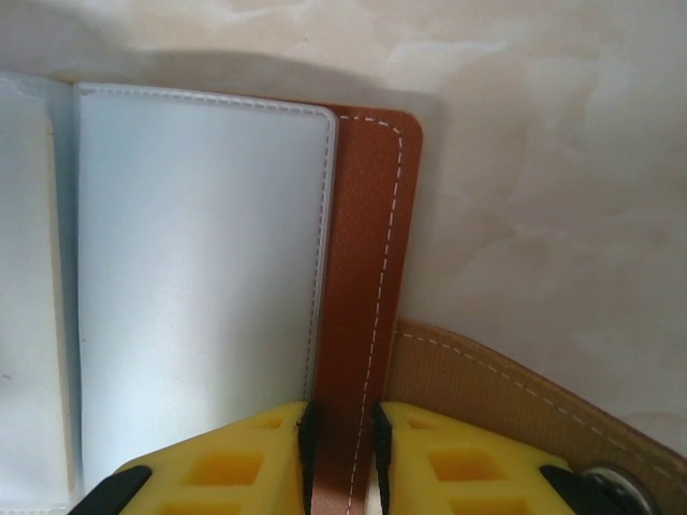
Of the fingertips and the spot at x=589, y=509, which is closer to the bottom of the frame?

The spot at x=589, y=509 is closer to the bottom edge than the fingertips.

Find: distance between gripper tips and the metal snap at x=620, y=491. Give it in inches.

The metal snap at x=620, y=491 is 2.0 in away.

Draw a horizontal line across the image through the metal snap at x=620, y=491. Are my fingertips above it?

Yes.

